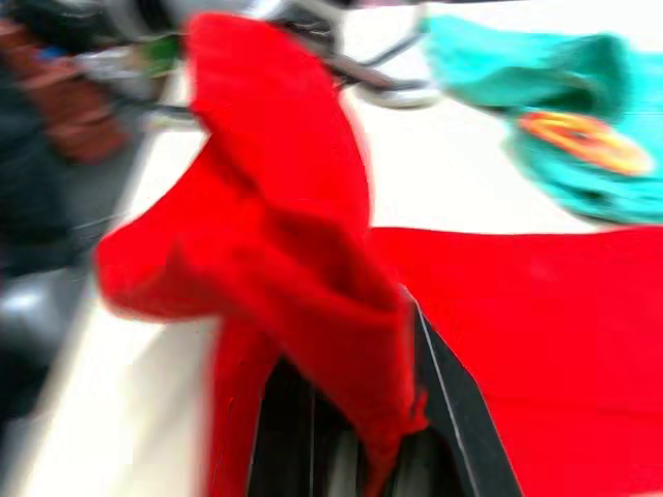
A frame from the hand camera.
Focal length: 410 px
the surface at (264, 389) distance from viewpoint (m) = 0.065
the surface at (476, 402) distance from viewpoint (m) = 0.063
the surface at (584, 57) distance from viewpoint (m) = 0.310
